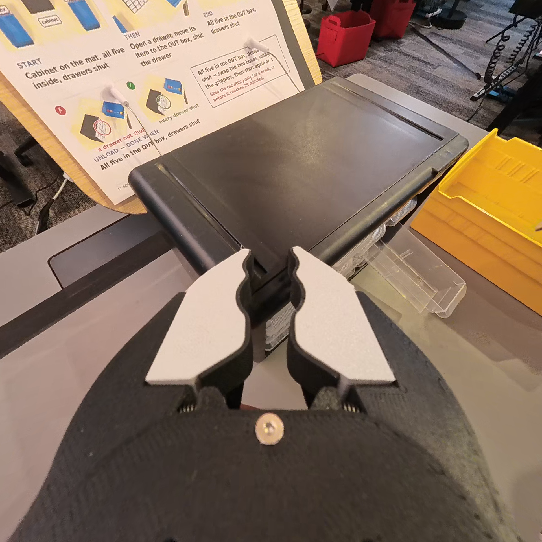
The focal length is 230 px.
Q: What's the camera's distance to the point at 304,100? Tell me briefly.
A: It's about 0.228 m away.
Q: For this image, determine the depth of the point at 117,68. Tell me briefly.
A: The point at 117,68 sits about 0.206 m away.
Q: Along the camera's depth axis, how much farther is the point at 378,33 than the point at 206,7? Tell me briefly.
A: Just about 2.219 m.
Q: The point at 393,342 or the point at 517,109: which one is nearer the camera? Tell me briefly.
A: The point at 393,342 is closest.
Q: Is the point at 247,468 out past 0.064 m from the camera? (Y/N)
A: N
